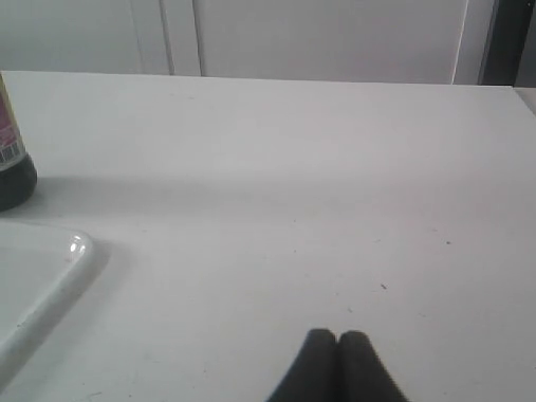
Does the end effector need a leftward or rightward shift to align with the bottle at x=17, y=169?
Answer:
Pretty sure it's left.
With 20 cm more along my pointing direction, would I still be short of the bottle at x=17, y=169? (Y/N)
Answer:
Y
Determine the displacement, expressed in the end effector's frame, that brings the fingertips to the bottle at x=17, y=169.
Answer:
Move 25.3 cm to the left, 3.0 cm down and 31.6 cm forward.
